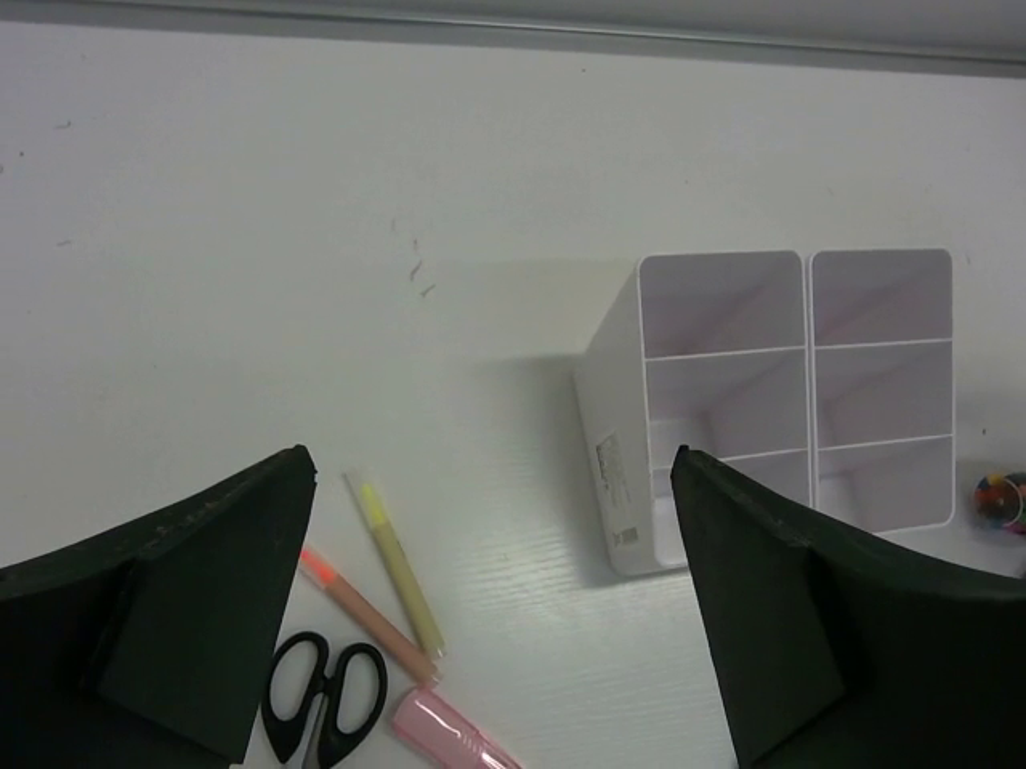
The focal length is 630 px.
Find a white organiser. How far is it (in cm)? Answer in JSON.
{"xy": [696, 359], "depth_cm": 32.0}
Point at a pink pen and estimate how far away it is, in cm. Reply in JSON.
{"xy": [425, 720], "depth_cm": 32.8}
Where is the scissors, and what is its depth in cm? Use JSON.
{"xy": [337, 744], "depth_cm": 31.9}
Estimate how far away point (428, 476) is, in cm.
38.4
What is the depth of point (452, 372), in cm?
41.2
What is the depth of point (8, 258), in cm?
38.4
